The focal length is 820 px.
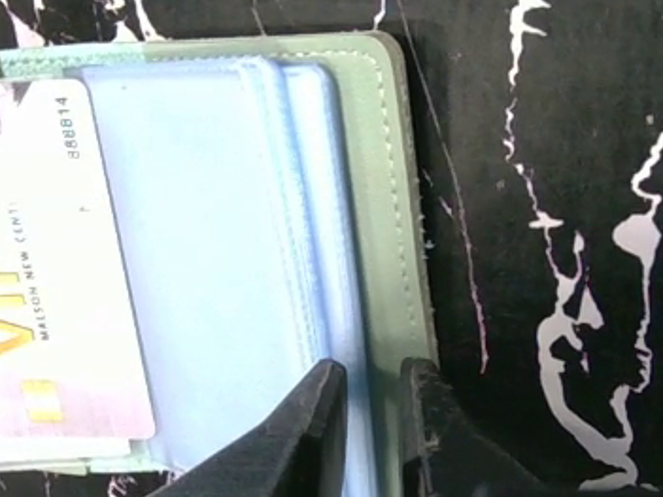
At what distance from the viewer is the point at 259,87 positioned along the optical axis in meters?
0.14

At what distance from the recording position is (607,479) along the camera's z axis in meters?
0.14

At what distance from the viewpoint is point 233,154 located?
0.500 ft

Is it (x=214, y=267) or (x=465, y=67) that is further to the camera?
(x=214, y=267)

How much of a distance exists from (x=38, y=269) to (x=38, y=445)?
46 millimetres

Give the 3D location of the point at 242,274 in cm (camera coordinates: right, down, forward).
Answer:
(-1.7, 0.5, 16.2)

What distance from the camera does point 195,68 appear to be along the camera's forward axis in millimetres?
152

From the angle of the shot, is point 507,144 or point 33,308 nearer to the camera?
point 507,144

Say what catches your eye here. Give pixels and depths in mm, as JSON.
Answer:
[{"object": "card holder", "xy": [401, 197], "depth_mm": 139}]

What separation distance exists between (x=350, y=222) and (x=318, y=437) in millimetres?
51

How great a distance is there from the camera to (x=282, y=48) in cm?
14.5

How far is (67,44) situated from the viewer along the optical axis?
187 millimetres

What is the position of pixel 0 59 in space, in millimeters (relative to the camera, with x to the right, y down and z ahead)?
(-70, -40, 182)

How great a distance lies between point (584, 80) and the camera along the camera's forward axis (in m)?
0.12

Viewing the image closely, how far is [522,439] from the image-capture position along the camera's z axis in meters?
0.14

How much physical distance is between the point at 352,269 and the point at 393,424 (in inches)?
1.28

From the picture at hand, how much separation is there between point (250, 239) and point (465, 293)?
0.140 ft

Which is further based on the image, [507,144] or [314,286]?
[314,286]
